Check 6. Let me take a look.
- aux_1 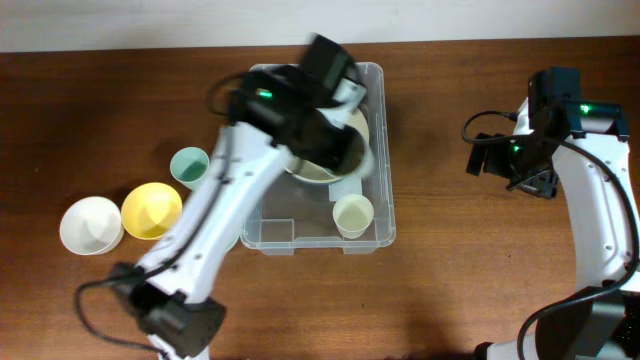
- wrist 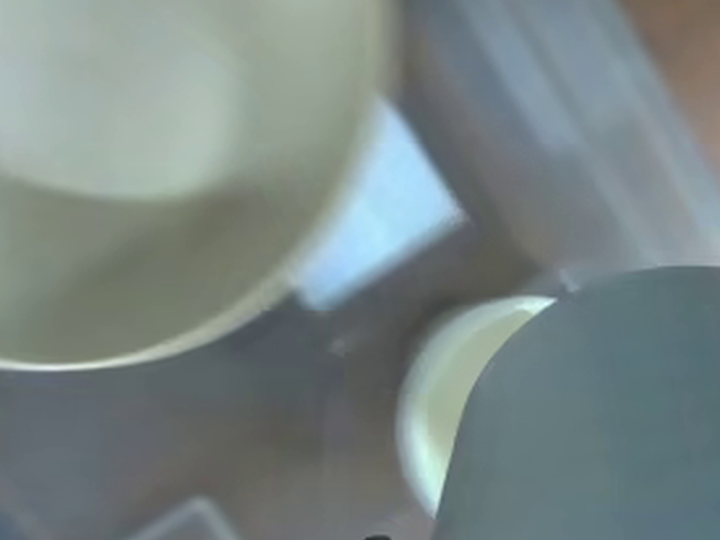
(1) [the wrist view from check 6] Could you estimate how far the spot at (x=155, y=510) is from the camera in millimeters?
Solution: Roughly 345 millimeters
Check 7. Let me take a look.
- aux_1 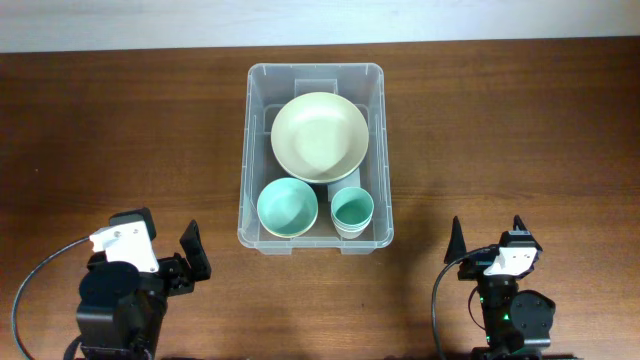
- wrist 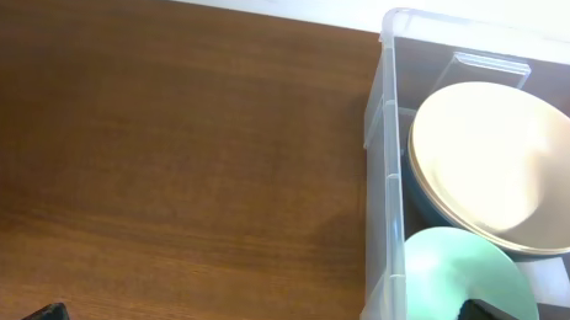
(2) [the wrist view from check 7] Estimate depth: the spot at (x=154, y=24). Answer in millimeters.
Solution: Roughly 597 millimeters
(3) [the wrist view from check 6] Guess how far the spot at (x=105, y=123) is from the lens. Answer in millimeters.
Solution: Roughly 318 millimeters
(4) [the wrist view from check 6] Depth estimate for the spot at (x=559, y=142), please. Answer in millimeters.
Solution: Roughly 344 millimeters
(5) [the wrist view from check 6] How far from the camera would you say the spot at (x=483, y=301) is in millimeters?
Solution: Roughly 345 millimeters
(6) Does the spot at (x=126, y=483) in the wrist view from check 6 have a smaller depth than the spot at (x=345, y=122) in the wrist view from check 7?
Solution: Yes
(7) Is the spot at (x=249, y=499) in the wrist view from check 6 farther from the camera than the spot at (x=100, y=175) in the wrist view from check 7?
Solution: No
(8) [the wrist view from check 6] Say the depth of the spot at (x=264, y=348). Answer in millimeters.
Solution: Roughly 342 millimeters
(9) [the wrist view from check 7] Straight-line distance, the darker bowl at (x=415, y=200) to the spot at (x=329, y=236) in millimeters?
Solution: Roughly 96 millimeters
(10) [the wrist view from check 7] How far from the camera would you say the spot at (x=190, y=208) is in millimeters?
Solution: Roughly 416 millimeters
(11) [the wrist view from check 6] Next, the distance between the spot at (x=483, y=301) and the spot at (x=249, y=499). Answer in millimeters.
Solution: Roughly 125 millimeters
